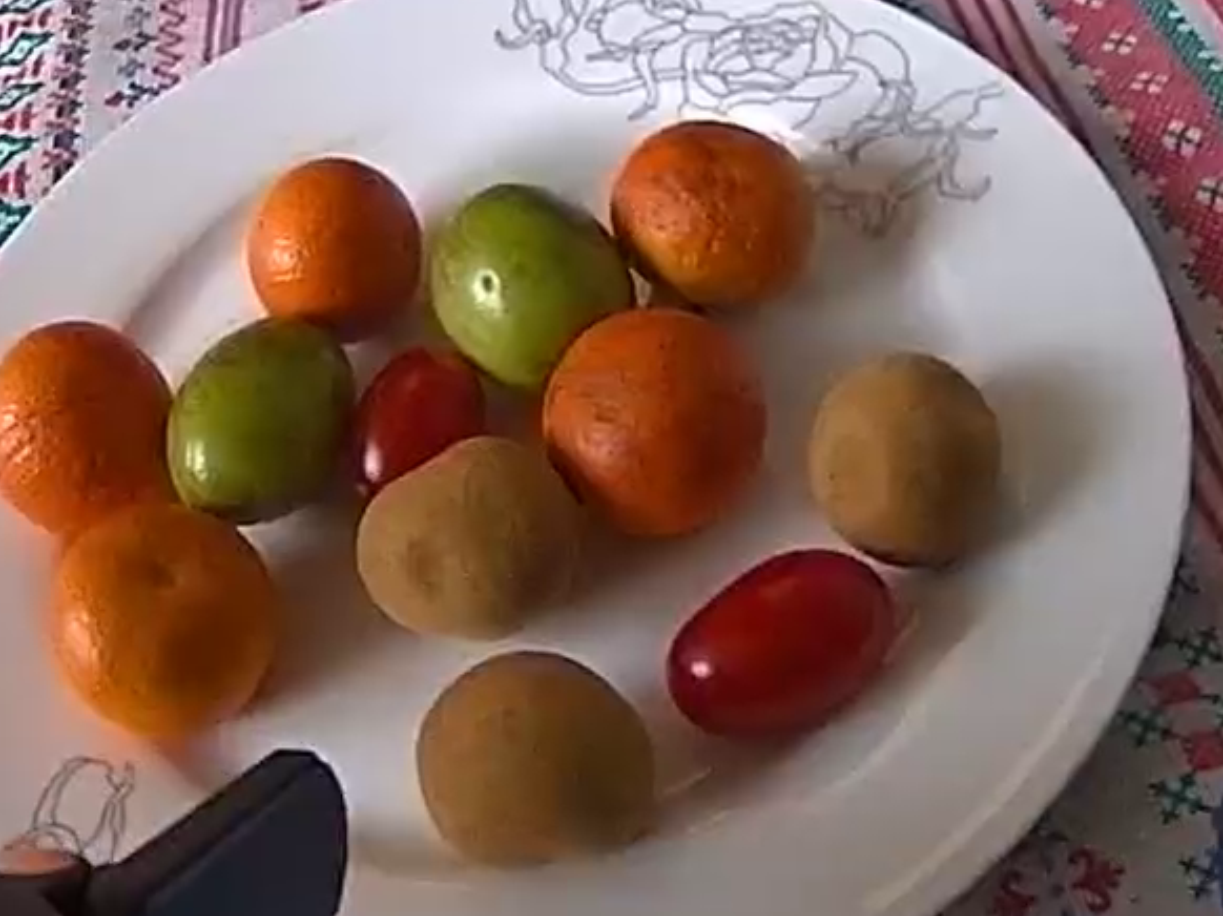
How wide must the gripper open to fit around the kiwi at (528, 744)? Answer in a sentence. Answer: The breadth of the kiwi at (528, 744) is about 3.0 cm.
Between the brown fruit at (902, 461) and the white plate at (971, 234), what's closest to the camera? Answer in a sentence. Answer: When the brown fruit at (902, 461) and the white plate at (971, 234) are compared by distance to the camera, the closer is the brown fruit.
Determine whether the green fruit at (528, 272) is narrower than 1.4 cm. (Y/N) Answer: N
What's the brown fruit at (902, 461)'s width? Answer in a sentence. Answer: Width-wise, the brown fruit at (902, 461) comes in at 2.6 cm.
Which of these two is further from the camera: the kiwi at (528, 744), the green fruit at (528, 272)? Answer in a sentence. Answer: Of the two, the kiwi at (528, 744) and the green fruit at (528, 272), the farther is the green fruit.
